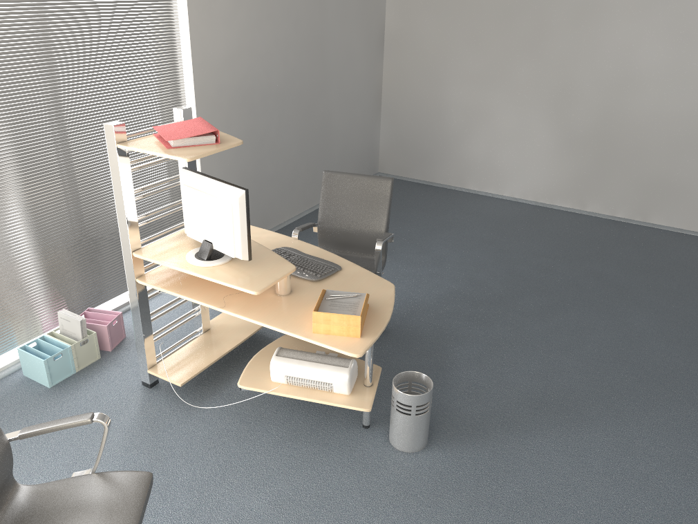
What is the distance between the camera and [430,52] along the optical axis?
673 centimetres

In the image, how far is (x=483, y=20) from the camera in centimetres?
633

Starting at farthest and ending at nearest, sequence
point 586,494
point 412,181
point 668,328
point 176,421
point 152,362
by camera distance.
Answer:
point 412,181 → point 668,328 → point 152,362 → point 176,421 → point 586,494

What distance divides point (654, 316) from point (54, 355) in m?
4.11

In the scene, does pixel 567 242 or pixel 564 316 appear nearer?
pixel 564 316

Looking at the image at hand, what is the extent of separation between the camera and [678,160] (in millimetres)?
5890

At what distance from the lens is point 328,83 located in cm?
614

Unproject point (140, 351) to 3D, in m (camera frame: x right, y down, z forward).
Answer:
(-1.21, 0.52, 3.55)

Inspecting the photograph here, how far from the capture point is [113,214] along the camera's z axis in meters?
4.26

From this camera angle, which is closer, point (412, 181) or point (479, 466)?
point (479, 466)

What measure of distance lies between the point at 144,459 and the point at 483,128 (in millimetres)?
5059

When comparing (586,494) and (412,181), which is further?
(412,181)

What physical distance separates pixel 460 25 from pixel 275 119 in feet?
7.87

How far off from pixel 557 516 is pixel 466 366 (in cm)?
122

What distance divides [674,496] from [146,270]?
12.1 ft

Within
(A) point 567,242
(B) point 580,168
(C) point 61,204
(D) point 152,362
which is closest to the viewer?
(D) point 152,362

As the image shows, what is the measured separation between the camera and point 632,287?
497cm

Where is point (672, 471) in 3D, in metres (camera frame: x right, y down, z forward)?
(1.64, 1.07, 3.12)

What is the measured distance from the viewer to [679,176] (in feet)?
19.5

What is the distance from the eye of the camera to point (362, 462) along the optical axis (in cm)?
313

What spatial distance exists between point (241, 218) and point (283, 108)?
285cm

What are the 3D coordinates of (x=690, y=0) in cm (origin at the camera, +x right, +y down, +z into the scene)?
(300, -230, 539)

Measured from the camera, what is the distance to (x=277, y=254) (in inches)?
129
